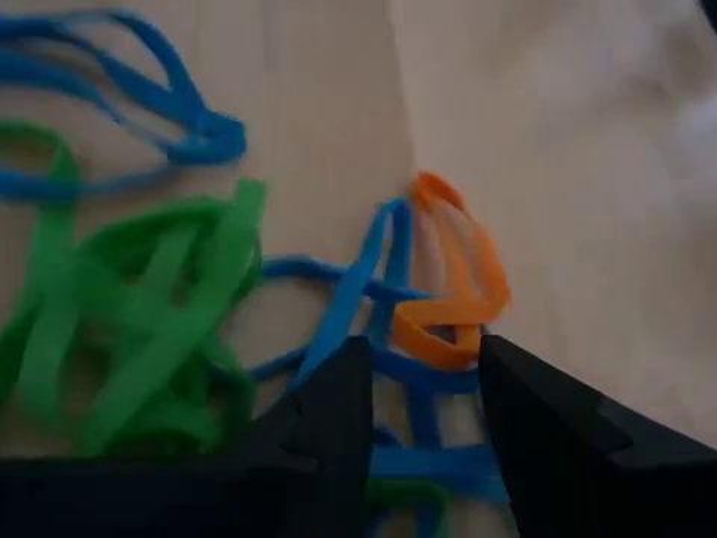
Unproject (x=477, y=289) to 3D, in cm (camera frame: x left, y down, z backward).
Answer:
(-3.2, 0.5, -12.8)

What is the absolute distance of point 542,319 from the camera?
0.458ft

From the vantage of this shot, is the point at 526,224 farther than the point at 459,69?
No

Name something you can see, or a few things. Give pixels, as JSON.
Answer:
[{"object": "orange band", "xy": [450, 292]}]

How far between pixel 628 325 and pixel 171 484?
0.506 ft

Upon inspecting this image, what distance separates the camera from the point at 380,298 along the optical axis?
0.396 ft

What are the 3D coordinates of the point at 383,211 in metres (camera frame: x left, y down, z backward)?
(-0.007, -0.016, -0.135)

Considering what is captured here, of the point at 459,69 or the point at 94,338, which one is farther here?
the point at 459,69

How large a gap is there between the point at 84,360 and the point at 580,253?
144 mm

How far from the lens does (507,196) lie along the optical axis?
0.519 ft

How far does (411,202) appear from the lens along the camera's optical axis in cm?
14.0

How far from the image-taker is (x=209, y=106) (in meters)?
0.131

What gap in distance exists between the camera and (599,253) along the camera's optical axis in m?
0.162

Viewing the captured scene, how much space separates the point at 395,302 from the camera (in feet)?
0.394

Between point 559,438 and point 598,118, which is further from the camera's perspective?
point 598,118

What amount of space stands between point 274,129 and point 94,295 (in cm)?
6.7

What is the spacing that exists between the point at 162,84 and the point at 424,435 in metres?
0.110

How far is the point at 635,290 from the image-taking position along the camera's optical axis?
161mm
